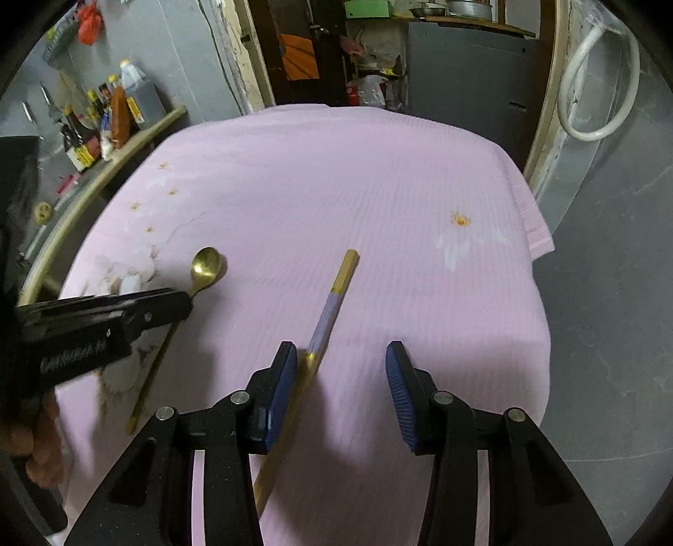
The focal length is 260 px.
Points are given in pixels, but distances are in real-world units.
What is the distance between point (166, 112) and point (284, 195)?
0.690 metres

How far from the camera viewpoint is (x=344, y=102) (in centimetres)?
112.5

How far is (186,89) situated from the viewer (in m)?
0.456

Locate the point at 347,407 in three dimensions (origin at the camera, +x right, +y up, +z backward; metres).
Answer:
(0.004, -0.057, -0.109)

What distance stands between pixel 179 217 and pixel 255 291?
12.2 centimetres

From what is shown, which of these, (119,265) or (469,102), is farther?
(469,102)

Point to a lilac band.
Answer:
[327, 309]

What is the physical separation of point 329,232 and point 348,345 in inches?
2.94

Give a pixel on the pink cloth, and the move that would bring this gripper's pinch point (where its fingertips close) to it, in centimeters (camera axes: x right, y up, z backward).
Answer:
(378, 201), offset (2.7, 9.3, -4.3)

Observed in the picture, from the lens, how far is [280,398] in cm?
8.3

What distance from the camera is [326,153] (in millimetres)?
204

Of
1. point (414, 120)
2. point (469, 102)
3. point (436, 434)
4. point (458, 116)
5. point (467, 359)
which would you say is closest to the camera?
point (436, 434)

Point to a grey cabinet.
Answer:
(462, 63)

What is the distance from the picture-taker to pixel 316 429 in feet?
0.344

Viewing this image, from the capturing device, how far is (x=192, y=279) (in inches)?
6.28

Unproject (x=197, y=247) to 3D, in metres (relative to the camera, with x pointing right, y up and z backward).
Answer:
(-0.107, 0.028, -0.175)

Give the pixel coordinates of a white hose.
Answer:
(597, 84)

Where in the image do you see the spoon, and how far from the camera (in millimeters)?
(206, 264), 154 millimeters

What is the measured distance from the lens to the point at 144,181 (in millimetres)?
242

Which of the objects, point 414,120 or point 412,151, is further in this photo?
point 414,120

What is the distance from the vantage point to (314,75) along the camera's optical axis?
101.9cm

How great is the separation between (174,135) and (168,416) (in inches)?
15.93
